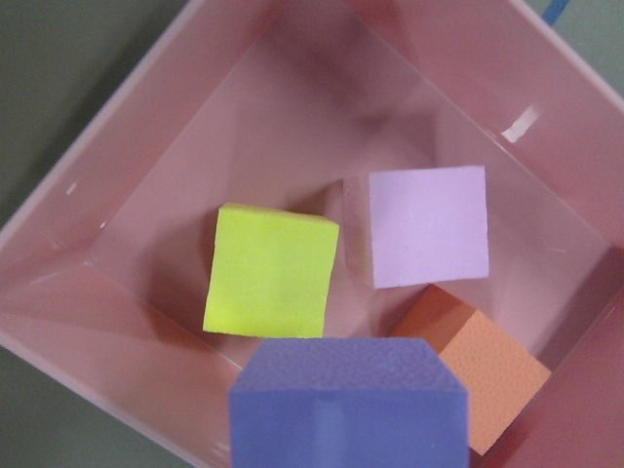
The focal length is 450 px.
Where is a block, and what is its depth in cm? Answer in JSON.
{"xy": [317, 402], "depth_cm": 9.8}
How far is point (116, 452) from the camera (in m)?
0.29
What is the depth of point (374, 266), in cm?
23.2
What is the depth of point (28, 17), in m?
0.26
